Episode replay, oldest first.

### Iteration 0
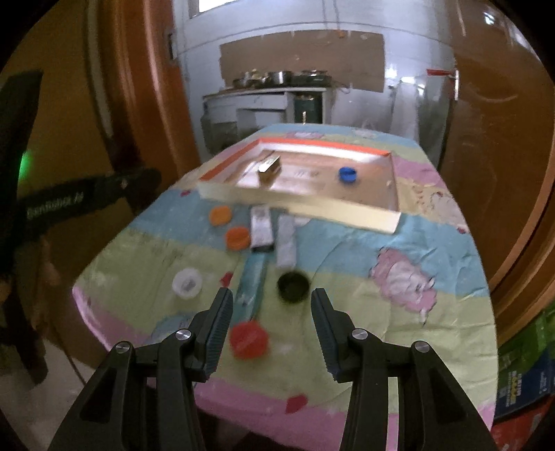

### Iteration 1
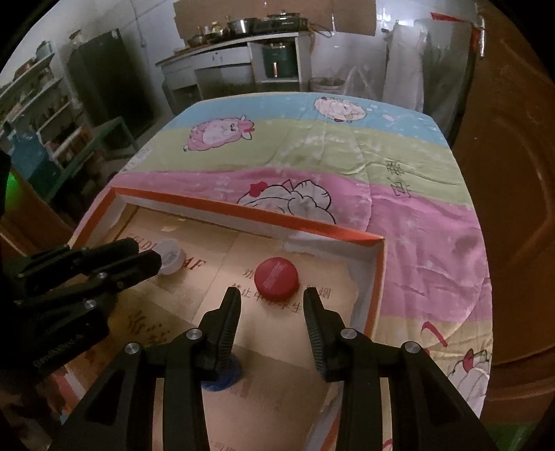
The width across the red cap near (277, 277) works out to three centimetres.
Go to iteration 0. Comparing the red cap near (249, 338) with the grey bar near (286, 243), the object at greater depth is the grey bar.
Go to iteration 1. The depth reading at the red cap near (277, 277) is fourteen centimetres.
